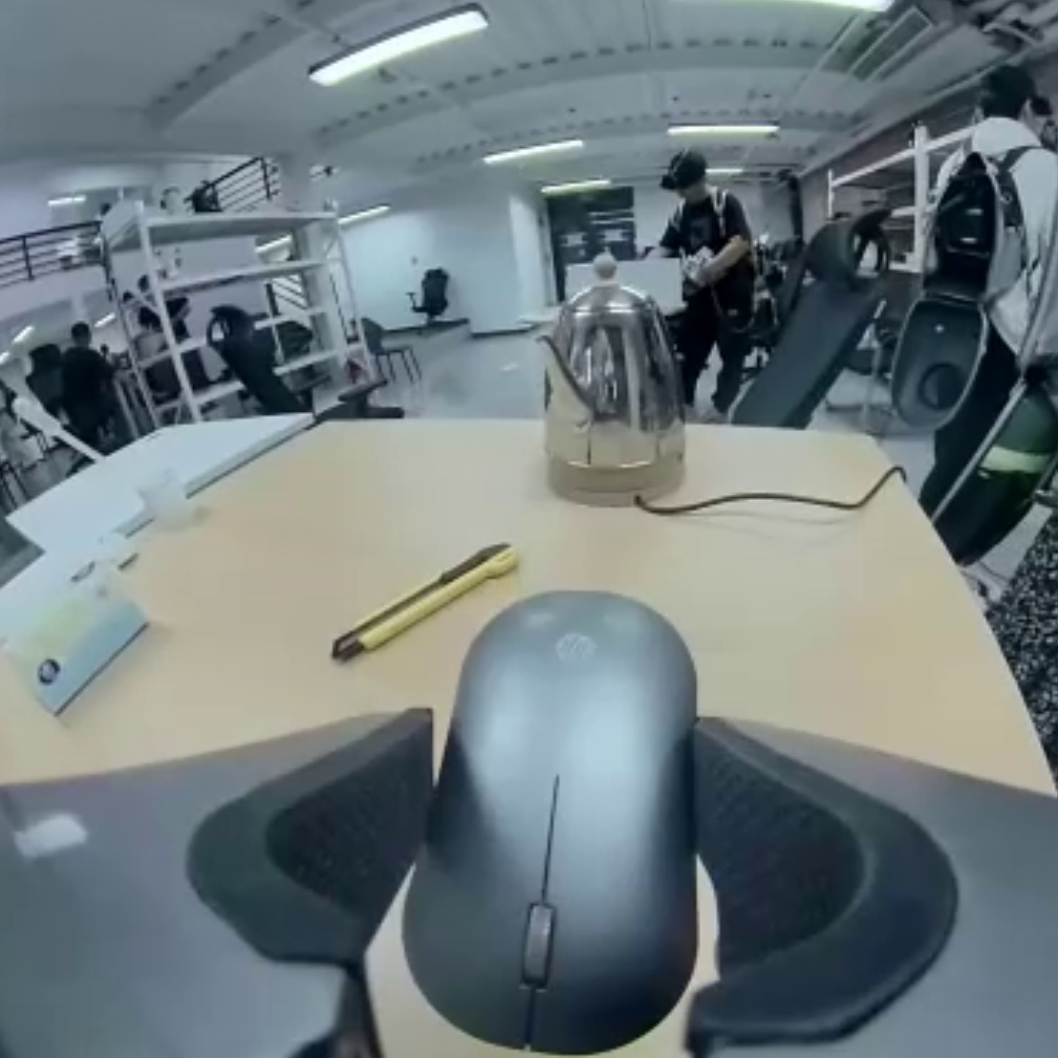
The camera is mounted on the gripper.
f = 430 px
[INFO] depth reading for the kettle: 398 millimetres
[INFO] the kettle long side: 249 millimetres
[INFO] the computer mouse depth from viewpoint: 68 millimetres
